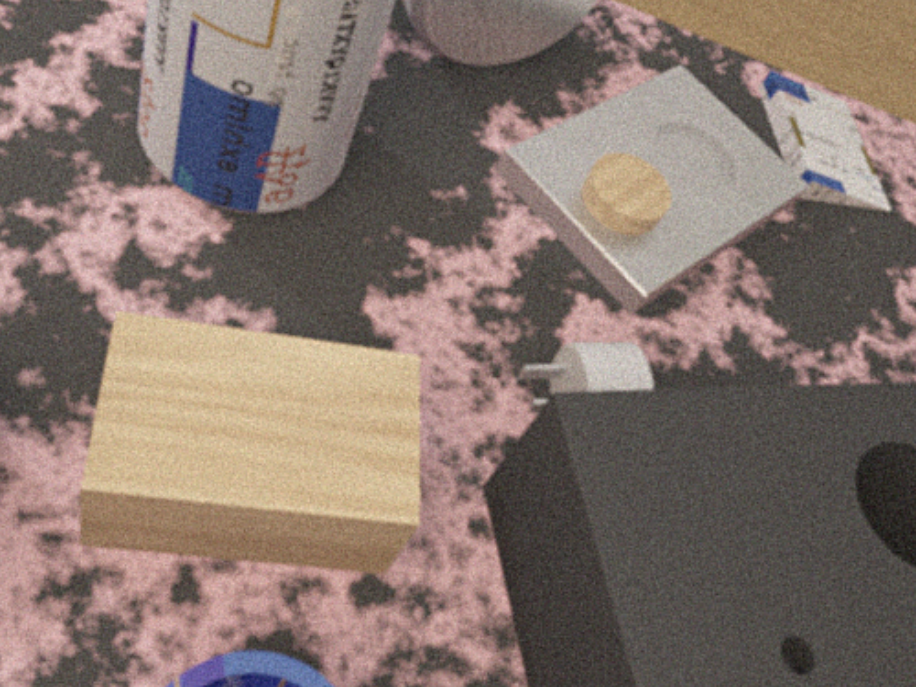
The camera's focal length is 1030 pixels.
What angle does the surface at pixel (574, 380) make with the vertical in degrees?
0 degrees
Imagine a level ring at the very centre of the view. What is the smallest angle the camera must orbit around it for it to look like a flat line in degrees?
53 degrees
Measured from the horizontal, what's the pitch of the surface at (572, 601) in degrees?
90 degrees
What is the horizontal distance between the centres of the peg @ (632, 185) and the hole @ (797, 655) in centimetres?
18.7 cm
